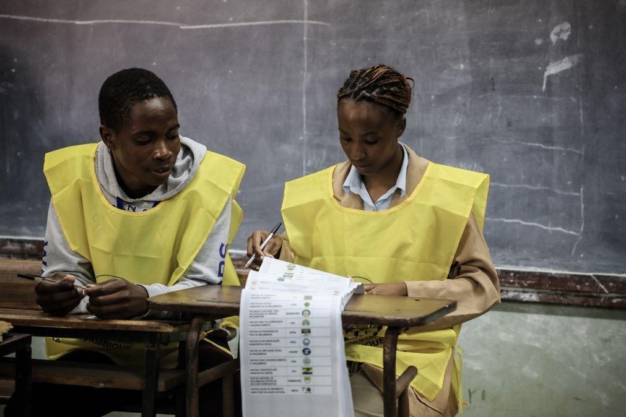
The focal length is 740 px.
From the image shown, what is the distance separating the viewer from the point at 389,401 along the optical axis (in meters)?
1.93

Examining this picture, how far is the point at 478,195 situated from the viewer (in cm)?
257

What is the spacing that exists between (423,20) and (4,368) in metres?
2.43

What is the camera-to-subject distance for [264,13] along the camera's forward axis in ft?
12.6

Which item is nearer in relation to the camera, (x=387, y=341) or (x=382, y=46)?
(x=387, y=341)

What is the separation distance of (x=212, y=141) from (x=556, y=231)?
5.93 feet

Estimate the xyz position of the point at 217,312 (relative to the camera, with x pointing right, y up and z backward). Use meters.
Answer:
(-0.26, -0.29, -2.04)

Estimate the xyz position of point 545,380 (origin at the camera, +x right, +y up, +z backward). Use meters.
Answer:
(1.11, -0.82, -3.54)

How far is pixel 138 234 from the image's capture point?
103 inches

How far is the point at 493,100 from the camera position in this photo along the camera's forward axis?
3.56 metres

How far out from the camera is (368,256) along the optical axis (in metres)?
2.59

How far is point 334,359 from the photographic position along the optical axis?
1.98 meters

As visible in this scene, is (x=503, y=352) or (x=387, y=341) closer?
(x=387, y=341)

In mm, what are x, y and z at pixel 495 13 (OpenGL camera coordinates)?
(863, 927, -3531)

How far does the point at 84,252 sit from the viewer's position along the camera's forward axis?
8.73 ft

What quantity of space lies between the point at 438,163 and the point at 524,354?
1.01 meters

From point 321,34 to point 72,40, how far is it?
1.41 meters

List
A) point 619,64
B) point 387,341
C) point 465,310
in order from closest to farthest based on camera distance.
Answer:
point 387,341, point 465,310, point 619,64

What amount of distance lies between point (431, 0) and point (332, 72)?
0.60 m

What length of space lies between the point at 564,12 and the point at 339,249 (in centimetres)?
171

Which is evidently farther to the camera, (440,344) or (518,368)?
(518,368)

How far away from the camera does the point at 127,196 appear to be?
2656 millimetres

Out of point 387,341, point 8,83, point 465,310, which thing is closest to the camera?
point 387,341
